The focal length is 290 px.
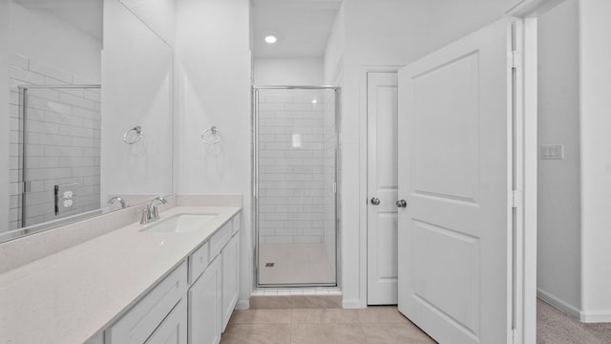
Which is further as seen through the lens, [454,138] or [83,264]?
[454,138]

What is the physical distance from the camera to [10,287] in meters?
0.91

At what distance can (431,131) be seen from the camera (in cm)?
203

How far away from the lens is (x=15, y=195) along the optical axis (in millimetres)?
1122

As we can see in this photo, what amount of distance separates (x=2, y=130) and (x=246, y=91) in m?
1.64

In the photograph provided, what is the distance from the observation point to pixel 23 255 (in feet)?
3.70

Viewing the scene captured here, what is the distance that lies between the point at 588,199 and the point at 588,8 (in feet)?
4.65

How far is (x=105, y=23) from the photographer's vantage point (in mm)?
1599

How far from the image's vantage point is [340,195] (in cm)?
260

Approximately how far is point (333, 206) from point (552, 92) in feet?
6.76

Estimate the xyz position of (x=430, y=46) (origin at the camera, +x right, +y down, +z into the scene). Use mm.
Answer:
(1057, -1065, 2461)

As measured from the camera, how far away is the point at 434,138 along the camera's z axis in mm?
2012

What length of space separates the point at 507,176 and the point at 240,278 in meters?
2.04

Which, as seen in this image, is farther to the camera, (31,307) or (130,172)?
(130,172)

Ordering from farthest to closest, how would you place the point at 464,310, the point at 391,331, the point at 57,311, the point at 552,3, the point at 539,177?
the point at 539,177 > the point at 391,331 > the point at 464,310 > the point at 552,3 > the point at 57,311

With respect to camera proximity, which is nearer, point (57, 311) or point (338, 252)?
point (57, 311)

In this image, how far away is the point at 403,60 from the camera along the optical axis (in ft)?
8.06

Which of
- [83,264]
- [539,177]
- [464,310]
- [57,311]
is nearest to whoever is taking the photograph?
[57,311]

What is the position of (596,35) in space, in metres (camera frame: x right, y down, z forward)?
(2.18, -1.02, 2.17)

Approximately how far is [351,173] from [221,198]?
1.11 meters

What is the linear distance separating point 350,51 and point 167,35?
4.90 ft

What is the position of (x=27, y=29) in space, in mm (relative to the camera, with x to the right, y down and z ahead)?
(-1094, -561, 1140)

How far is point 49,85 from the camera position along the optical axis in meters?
1.23
